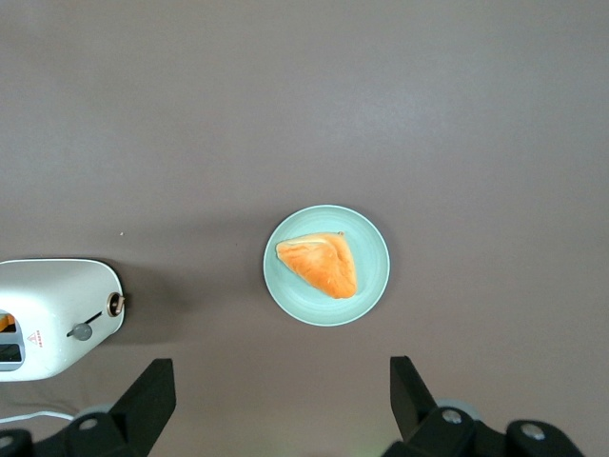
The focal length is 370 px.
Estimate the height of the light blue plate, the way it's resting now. 1.9 cm
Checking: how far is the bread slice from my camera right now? 56.2 cm
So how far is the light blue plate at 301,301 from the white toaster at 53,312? 34.6 cm
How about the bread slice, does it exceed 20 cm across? no
